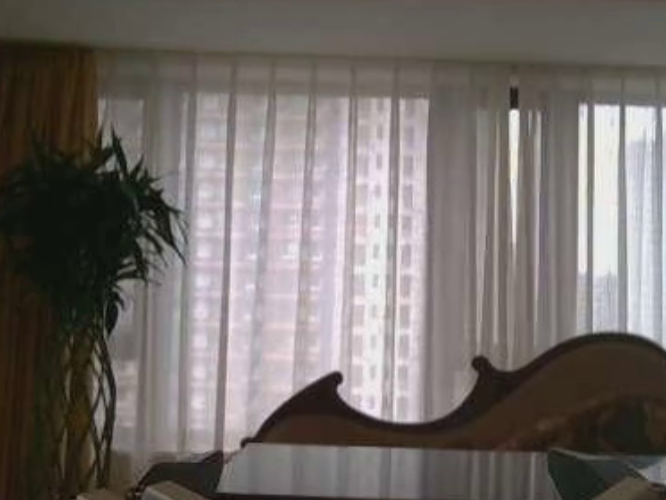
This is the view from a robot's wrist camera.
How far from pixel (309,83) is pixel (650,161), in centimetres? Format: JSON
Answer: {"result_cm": 167.2}
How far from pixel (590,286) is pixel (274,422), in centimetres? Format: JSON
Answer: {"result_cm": 165.7}
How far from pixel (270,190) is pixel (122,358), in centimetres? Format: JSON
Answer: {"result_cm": 105.2}
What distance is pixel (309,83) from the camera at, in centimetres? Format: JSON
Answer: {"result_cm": 341.9}
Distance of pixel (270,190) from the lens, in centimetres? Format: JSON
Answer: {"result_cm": 336.2}
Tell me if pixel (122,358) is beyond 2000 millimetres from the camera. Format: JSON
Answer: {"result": true}
